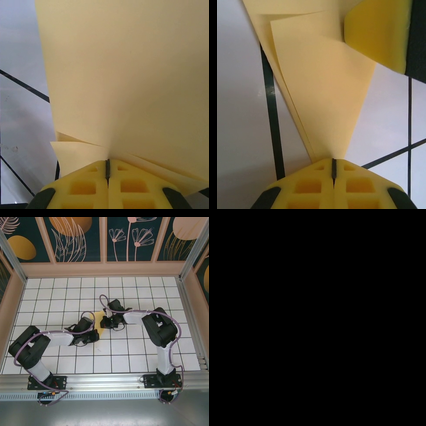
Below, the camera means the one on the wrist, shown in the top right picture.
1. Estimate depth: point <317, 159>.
About 91 millimeters.
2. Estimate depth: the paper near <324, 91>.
About 89 millimeters.
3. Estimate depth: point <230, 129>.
About 71 millimeters.
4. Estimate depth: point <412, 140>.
About 132 millimeters.
